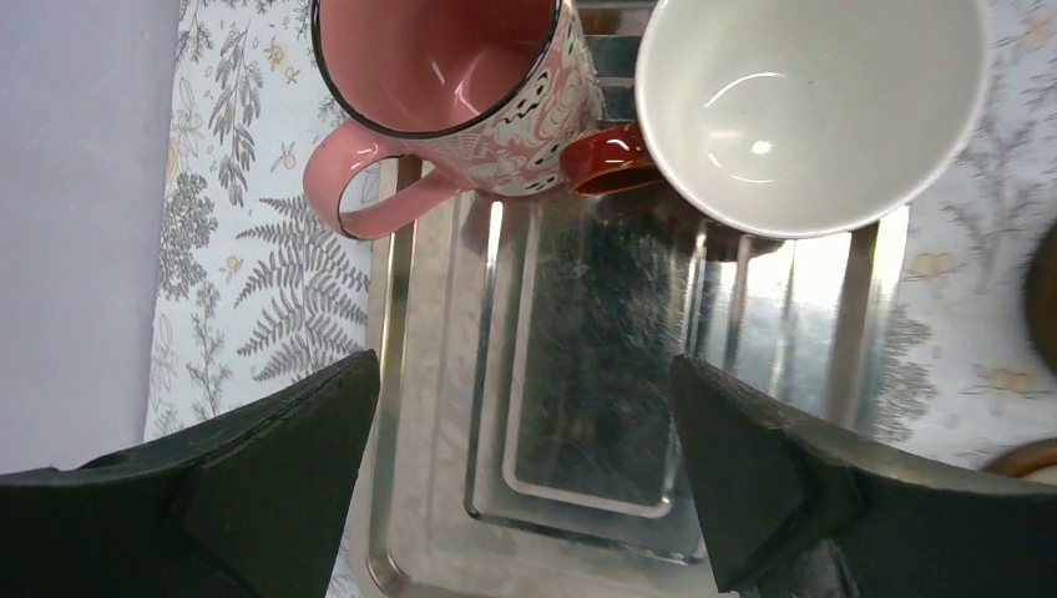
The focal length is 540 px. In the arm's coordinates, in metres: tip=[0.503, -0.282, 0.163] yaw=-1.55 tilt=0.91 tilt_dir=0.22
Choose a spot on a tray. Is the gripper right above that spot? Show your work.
Tray: at (598, 374)
Going straight down, the gripper lands at: (589, 343)
Gap right in the picture: about 0.005 m
Gap up in the picture: about -0.016 m
Picture right, in the arm's axes = (cos(yaw), sin(yaw)) = (cos(-1.55), sin(-1.55)) = (0.021, -1.000)
Picture up, in the arm's axes = (-sin(yaw), cos(yaw)) = (1.000, 0.021)
Move = gap right * picture right + gap up * picture up = 0.005 * (0.021, -1.000) + (-0.016) * (1.000, 0.021) = (-0.016, -0.005) m
Goal = tip + move = (0.503, -0.282) + (-0.016, -0.005) = (0.487, -0.287) m
Distance to move = sqrt((-0.016)^2 + (-0.005)^2) = 0.017 m
Lined up (within 0.02 m)? 0.017 < 0.02, so yes
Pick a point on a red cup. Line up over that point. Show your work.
Red cup: at (810, 100)
Going straight down, the gripper lands at: (589, 343)
Gap right in the picture: about 0.101 m
Gap up in the picture: about 0.112 m
Picture right, in the arm's axes = (cos(yaw), sin(yaw)) = (cos(-1.55), sin(-1.55)) = (0.021, -1.000)
Picture up, in the arm's axes = (-sin(yaw), cos(yaw)) = (1.000, 0.021)
Move = gap right * picture right + gap up * picture up = 0.101 * (0.021, -1.000) + 0.112 * (1.000, 0.021) = (0.114, -0.099) m
Goal = tip + move = (0.503, -0.282) + (0.114, -0.099) = (0.617, -0.381) m
Distance to move = sqrt(0.114^2 + (-0.099)^2) = 0.151 m
Lined up already (within 0.02 m)? 0.151 >= 0.02, so no
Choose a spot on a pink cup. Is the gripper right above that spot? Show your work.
Pink cup: at (449, 62)
Going straight down, the gripper lands at: (589, 343)
Gap right in the picture: about -0.064 m
Gap up in the picture: about 0.138 m
Picture right, in the arm's axes = (cos(yaw), sin(yaw)) = (cos(-1.55), sin(-1.55)) = (0.021, -1.000)
Picture up, in the arm's axes = (-sin(yaw), cos(yaw)) = (1.000, 0.021)
Move = gap right * picture right + gap up * picture up = -0.064 * (0.021, -1.000) + 0.138 * (1.000, 0.021) = (0.137, 0.067) m
Goal = tip + move = (0.503, -0.282) + (0.137, 0.067) = (0.640, -0.215) m
Distance to move = sqrt(0.137^2 + 0.067^2) = 0.153 m
Lined up (within 0.02 m)? 0.153 >= 0.02, so no
